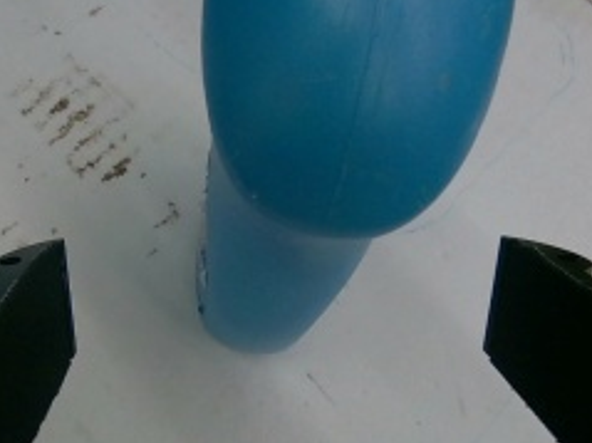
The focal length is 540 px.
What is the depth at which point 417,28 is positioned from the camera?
3.21 inches

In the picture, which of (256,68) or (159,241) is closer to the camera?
(256,68)

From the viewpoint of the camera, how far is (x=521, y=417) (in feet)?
0.76

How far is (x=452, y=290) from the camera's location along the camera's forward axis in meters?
0.25

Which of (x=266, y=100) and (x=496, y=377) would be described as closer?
(x=266, y=100)

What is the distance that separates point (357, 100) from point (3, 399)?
0.07m

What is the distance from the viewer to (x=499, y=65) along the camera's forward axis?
0.09m

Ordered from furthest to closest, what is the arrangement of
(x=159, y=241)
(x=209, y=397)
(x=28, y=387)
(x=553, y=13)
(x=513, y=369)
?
1. (x=553, y=13)
2. (x=159, y=241)
3. (x=209, y=397)
4. (x=513, y=369)
5. (x=28, y=387)

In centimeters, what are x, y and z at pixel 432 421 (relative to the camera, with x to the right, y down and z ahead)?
(5.3, 8.0, 22.3)

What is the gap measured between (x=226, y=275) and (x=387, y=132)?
7.8 centimetres

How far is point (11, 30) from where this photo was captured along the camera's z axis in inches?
10.16

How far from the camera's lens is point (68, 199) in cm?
23.0

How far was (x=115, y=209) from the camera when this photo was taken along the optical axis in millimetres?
232

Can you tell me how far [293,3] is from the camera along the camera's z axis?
8.0cm

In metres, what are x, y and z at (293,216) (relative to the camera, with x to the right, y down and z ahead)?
(-0.001, -0.001, 0.093)

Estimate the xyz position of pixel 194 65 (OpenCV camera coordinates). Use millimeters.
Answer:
(-52, -79, 269)

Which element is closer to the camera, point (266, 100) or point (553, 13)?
point (266, 100)

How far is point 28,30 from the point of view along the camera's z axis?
260mm

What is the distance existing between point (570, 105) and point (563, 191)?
0.175 ft

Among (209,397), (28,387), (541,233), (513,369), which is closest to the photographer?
(28,387)

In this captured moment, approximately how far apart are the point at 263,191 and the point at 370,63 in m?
0.03

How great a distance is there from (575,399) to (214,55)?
76 mm

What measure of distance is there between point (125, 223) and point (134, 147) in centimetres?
3.9
